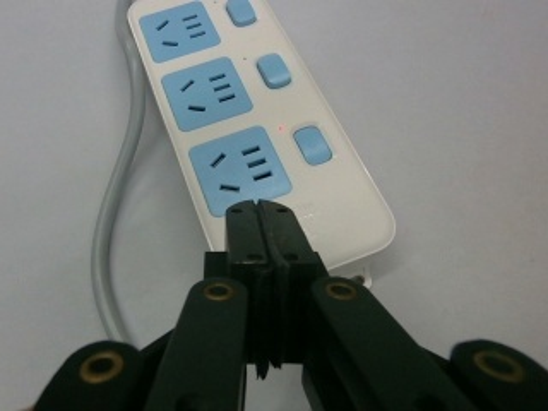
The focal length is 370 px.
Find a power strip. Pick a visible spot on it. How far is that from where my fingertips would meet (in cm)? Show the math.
Where the fingertips would meet: pixel (257, 230), depth ≈ 11.4 cm
Power strip: pixel (262, 144), depth ≈ 15.7 cm
Ahead = object depth - fingertip depth = 15.7 - 11.4 = 4.3 cm
Right of the fingertips ≈ 0.6 cm
Down from the fingertips ≈ -3.3 cm
Total distance = √(ahead² + right² + down²) = √(4.3² + 0.6² + (-3.3)²) = 5.5 cm
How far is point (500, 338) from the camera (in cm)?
15.2
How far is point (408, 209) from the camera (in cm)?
17.5
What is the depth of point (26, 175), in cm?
19.1
